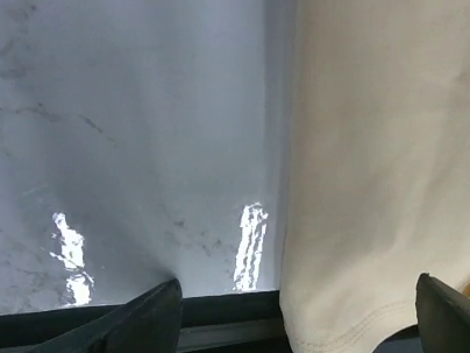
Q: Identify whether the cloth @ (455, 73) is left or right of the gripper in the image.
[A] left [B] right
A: B
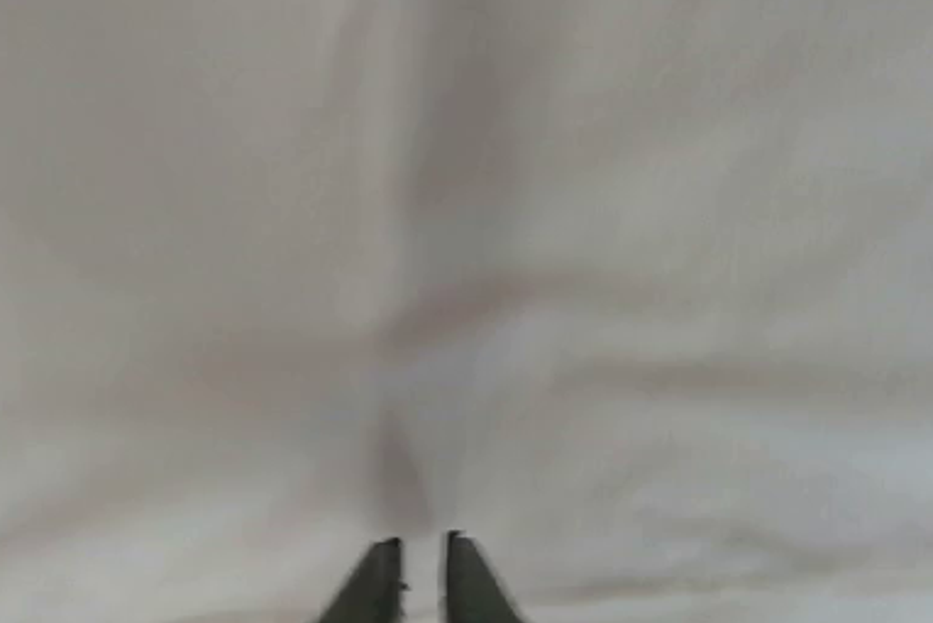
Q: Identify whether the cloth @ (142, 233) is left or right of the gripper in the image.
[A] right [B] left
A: B
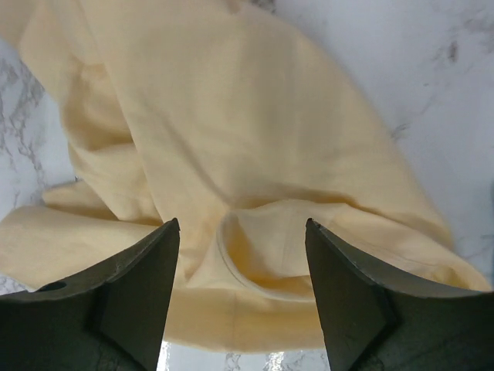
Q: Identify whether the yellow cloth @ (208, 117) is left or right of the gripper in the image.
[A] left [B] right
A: A
